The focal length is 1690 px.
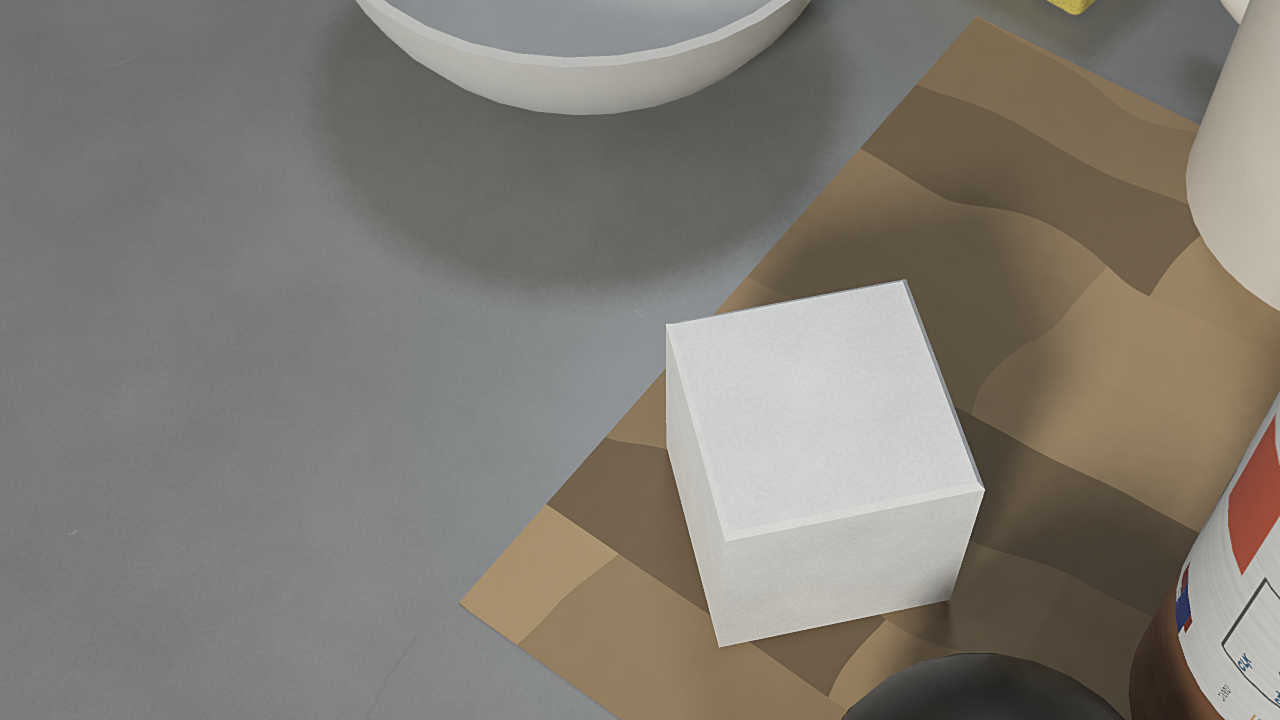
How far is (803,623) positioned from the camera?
1.183 feet

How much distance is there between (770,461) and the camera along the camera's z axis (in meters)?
0.329

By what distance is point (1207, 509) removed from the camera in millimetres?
380

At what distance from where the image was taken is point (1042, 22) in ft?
1.523

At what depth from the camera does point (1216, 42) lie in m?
0.459

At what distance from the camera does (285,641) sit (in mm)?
366

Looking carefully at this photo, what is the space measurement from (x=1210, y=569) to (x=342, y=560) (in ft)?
0.606

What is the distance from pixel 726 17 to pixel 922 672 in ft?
0.716

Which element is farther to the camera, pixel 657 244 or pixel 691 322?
pixel 657 244

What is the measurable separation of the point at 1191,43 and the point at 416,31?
0.698ft

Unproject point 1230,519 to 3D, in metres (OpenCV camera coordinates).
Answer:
(0.102, 0.027, 0.291)

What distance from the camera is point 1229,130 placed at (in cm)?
39.8

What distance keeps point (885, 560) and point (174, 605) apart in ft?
0.510

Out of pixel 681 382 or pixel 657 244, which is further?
pixel 657 244

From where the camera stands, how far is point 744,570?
1.092ft

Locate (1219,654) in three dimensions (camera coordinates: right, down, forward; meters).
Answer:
(0.104, 0.053, 0.302)

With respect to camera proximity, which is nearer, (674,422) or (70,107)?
(674,422)

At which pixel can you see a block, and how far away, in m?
(817, 461), 0.329 m
